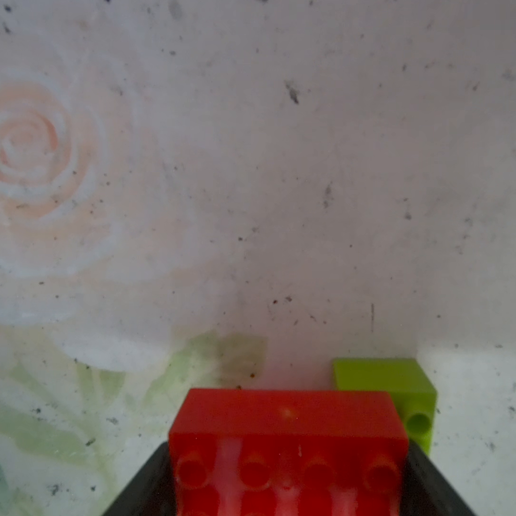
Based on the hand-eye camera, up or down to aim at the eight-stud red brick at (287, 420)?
It's up.

